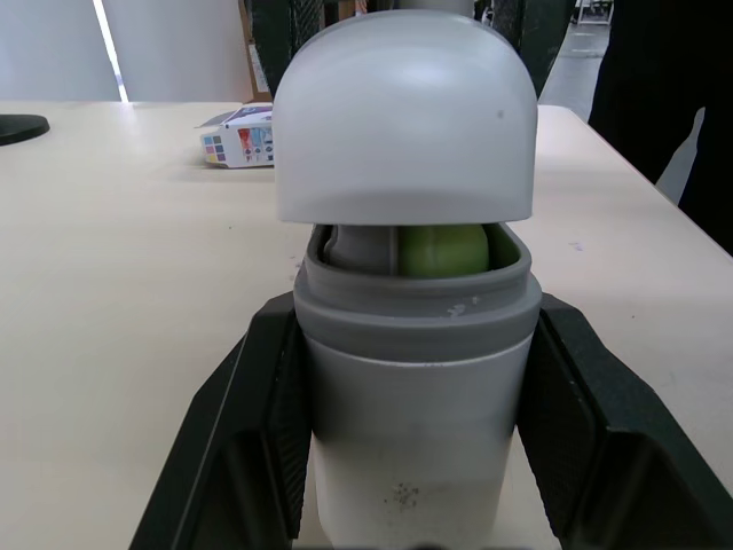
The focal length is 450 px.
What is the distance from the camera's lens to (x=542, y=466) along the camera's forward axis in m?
0.075

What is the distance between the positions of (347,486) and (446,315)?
0.040m

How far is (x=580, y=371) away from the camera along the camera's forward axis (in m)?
0.063

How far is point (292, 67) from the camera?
0.226ft

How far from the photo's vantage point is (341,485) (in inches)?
3.26

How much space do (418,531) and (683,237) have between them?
240mm

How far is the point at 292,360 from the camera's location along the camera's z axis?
0.070 m

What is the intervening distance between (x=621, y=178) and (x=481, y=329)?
332 millimetres

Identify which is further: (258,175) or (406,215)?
(258,175)

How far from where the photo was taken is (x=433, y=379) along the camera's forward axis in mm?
66

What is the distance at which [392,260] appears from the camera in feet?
0.222

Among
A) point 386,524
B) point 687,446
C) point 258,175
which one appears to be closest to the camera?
point 687,446

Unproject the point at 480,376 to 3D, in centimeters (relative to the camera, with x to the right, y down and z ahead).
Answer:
(1.7, 1.6, 6.8)

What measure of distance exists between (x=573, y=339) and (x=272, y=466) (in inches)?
1.91

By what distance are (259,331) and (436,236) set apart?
32 mm

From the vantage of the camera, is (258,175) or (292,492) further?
(258,175)

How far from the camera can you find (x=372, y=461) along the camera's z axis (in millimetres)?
76

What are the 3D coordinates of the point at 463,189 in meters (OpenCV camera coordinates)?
(0.013, -0.011, 0.061)

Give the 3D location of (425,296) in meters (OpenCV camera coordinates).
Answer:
(0.008, 0.003, 0.064)

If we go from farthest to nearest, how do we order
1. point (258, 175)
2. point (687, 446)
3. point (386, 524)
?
point (258, 175)
point (386, 524)
point (687, 446)

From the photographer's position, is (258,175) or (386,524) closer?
(386,524)

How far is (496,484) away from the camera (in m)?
0.085
